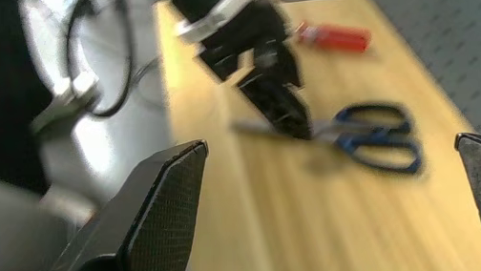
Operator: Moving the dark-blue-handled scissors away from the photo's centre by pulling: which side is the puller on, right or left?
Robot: Right
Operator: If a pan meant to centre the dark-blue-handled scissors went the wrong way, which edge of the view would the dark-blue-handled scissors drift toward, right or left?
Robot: Right
